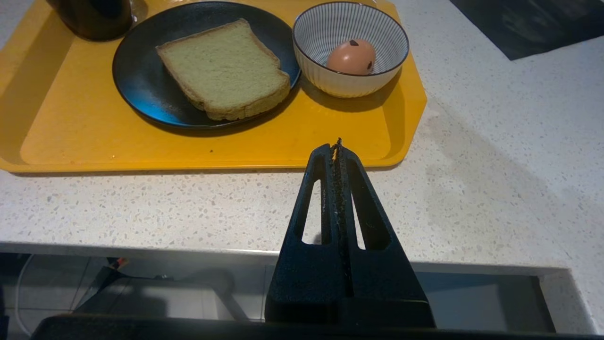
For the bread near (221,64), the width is 10cm.
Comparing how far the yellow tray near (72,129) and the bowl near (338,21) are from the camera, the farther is the bowl.
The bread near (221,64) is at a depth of 30cm.
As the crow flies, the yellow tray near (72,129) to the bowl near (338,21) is 30cm.
